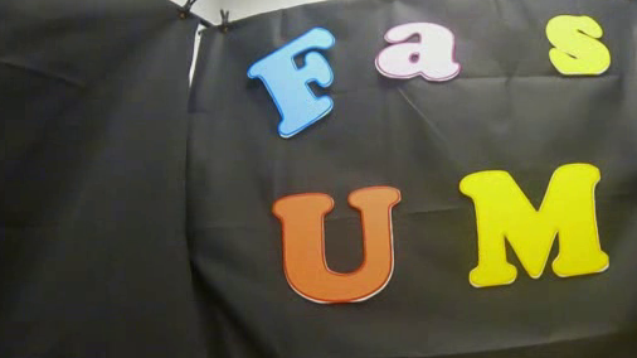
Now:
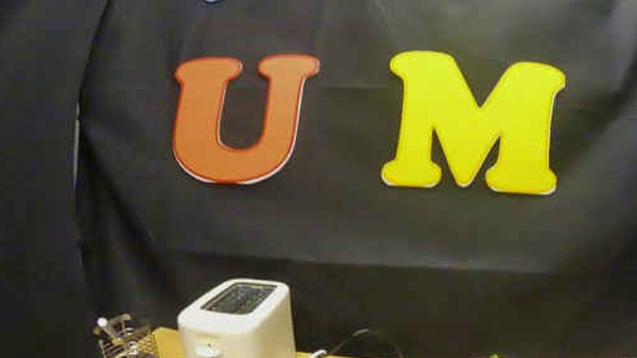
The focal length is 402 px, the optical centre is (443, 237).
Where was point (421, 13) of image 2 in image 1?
[473, 134]
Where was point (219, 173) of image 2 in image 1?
[332, 294]
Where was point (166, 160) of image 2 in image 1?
[281, 287]
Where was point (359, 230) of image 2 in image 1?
[460, 323]
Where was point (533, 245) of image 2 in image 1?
[601, 312]
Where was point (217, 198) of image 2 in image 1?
[333, 315]
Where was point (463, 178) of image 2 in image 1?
[535, 271]
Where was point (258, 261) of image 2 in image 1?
out of view
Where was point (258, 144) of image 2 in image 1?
[362, 267]
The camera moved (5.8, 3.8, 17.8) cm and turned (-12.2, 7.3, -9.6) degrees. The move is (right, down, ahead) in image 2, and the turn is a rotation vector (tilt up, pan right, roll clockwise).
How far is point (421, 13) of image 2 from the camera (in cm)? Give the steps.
Same point in image 1: (473, 134)
Lens distortion: too large to triangulate
Depth by eye ≈ 67.7 cm
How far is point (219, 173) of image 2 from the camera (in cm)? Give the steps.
Same point in image 1: (332, 294)
Lens distortion: too large to triangulate
Depth by eye ≈ 67.8 cm
